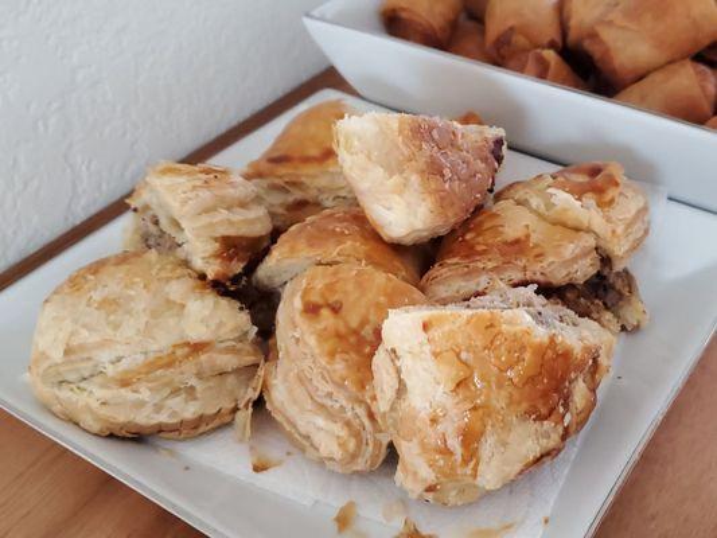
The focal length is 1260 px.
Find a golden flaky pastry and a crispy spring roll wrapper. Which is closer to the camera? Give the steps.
Golden flaky pastry: pixel (483, 390), depth: about 33.1 cm
Crispy spring roll wrapper: pixel (545, 67), depth: about 47.1 cm
Comparison: 33.1 < 47.1
Answer: golden flaky pastry
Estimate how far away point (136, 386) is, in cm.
36.0
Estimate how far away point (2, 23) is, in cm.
43.7
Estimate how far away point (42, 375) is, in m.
0.365
